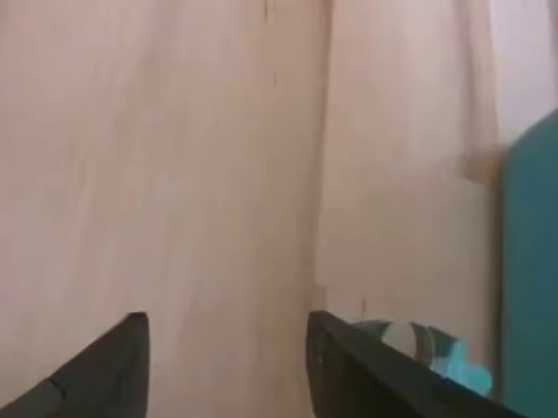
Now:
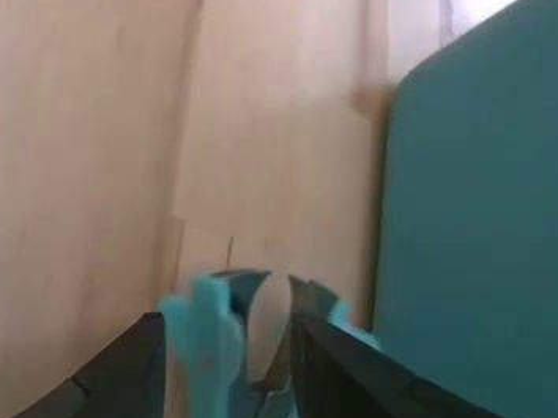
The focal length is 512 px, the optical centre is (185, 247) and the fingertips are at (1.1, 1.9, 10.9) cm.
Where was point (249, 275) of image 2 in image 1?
[375, 325]
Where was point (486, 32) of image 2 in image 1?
out of view
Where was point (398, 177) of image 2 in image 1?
[511, 233]
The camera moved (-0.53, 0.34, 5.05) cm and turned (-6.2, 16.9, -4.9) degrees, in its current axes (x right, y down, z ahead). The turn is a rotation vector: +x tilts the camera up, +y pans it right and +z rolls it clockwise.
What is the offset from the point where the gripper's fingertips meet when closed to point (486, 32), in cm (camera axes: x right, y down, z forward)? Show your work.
Match in image 1: out of view, so can't triangulate
Depth ~ 15.2 cm
Right of the camera = (x - centre x) * depth / focal length = (486 - 185) * 15.2 / 512 = 8.9 cm
Down from the camera = (y - centre y) * depth / focal length = (32 - 247) * 15.2 / 512 = -6.4 cm
Offset = (right, down, depth) - fingertips = (8.9, -6.4, 15.2) - (1.1, 1.9, 10.9) = (7.8, -8.3, 4.3) cm
Between the fingers? no
